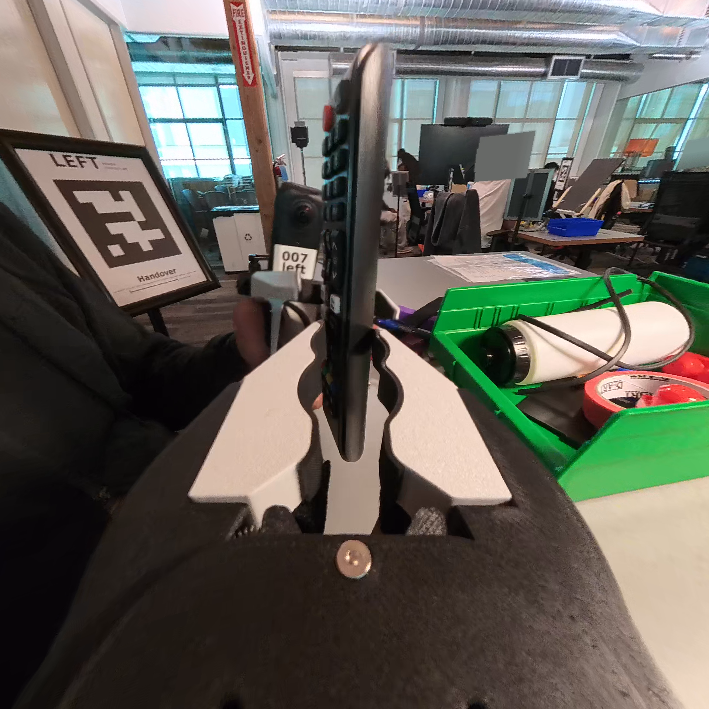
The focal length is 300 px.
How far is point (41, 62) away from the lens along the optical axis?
207.2 centimetres

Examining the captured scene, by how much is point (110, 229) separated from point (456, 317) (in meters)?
0.624

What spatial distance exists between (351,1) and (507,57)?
292.8 cm

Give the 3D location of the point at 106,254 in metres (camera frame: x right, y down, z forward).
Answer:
(-0.442, -0.178, 0.530)

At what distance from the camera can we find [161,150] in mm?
4105

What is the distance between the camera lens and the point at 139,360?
1.242ft

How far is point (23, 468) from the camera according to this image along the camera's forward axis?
0.197 m

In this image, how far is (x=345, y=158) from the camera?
112 millimetres

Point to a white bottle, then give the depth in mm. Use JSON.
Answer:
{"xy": [594, 341], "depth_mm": 306}

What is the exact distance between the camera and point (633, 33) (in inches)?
157.33

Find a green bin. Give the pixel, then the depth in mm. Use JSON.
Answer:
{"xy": [537, 307], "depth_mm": 359}

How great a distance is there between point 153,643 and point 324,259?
134mm

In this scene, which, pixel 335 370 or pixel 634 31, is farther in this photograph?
pixel 634 31

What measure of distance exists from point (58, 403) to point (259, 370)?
24.4cm

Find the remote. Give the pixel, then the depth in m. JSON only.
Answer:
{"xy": [364, 192], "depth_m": 0.112}

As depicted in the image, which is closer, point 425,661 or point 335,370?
point 425,661

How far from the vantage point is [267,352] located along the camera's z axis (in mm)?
238

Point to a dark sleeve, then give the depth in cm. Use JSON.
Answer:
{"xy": [76, 364], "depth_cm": 26.1}

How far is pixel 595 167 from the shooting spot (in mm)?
2481

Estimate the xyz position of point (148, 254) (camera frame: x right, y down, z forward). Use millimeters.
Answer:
(-409, -198, 590)

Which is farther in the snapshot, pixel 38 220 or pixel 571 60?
pixel 571 60
